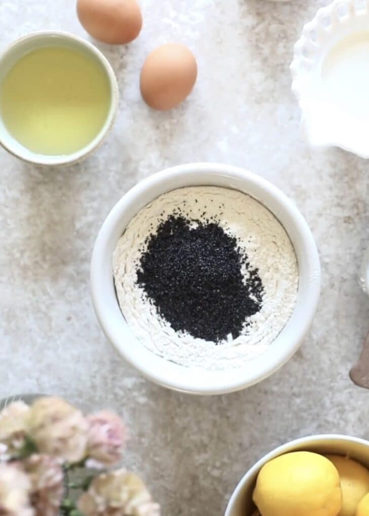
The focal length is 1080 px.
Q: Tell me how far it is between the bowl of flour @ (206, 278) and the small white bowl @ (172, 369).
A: Straight line: 80 mm.
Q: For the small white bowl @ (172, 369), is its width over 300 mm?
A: No.
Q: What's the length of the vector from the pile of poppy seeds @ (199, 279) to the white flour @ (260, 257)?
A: I get 55 mm.
